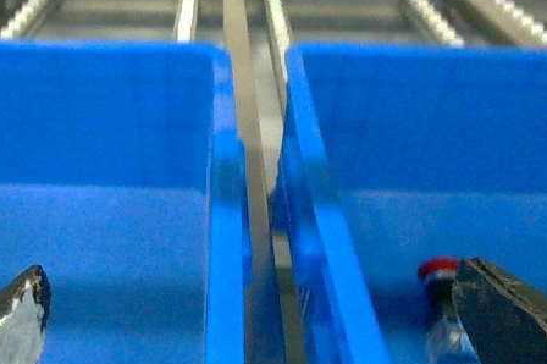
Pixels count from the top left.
Query: how far away is the blue box at (x=447, y=98) from the camera in this shot
No need to be exact.
Result: 425 millimeters from the camera.
Query: By how much, and which way, is the blue box at (x=447, y=98) off to the side of the gripper? No need to be exact.
Result: It's 192 millimeters to the right.
